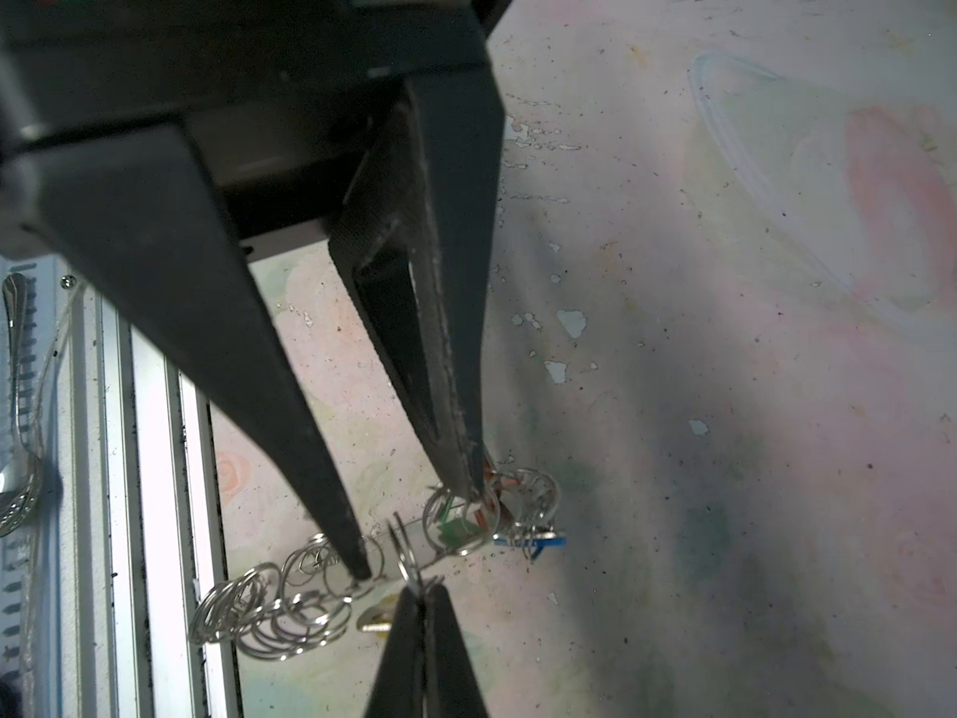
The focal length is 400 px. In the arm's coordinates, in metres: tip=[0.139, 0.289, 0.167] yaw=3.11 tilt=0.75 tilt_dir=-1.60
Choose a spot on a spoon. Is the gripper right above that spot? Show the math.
Spoon: pixel (12, 495)
Spot straight below the gripper: (415, 543)
Error right in the image ≈ -0.229 m
Error up in the image ≈ 0.028 m
Image right, in the arm's axes = (cos(yaw), sin(yaw)) = (cos(3.11), sin(3.11)) = (-1.000, 0.032)
Image up, in the arm's axes = (-sin(yaw), cos(yaw)) = (-0.032, -1.000)
Move = error right × image right + error up × image up = -0.229 × (-1.000, 0.032) + 0.028 × (-0.032, -1.000) = (0.228, -0.035) m
Goal = tip + move = (0.139, 0.289) + (0.228, -0.035) = (0.367, 0.254) m
Length of the move = √(0.228² + (-0.035)²) = 0.231 m
Lined up (within 0.02 m)? 0.231 ≥ 0.02, so no
